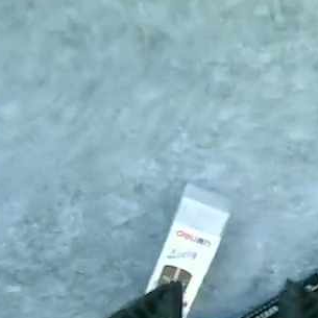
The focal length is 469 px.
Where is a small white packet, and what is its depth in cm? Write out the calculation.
Pixel: (191, 246)
Opposite edges: (165, 242), (211, 260)
Span in the image = sqrt((211 - 165)**2 + (260 - 242)**2) = 49 px
Physical span ~ 1.7 cm
Depth = focal length * physical span / span in the image = 469 * 1.7 / 49 = 16.3 cm
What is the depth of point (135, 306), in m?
0.114
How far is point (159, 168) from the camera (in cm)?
15.7
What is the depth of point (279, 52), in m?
0.143
